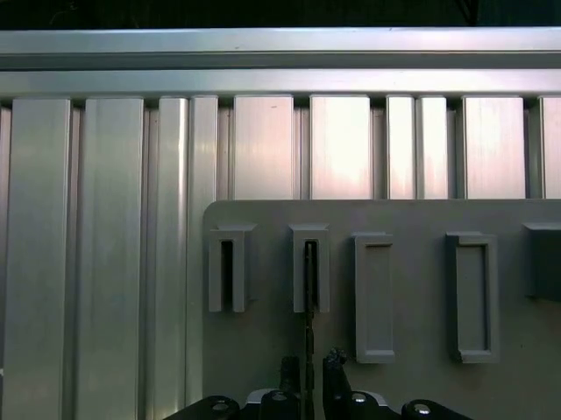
> What is the distance between the camera and the memory strip at (308, 271)?
Roughly 15.3 centimeters
> Give me the depth of the spot at (358, 371).
Roughly 16.8 centimeters
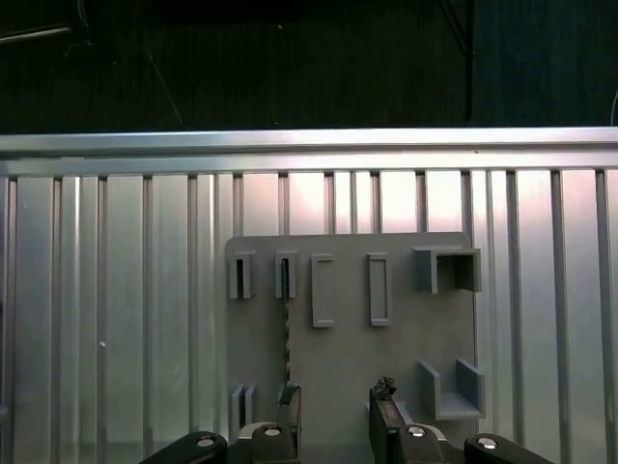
> What is the distance between the camera and the spot at (448, 235)?
Roughly 32.6 centimeters
> Give me the depth of the ram at (287, 338).
Roughly 31.6 centimeters
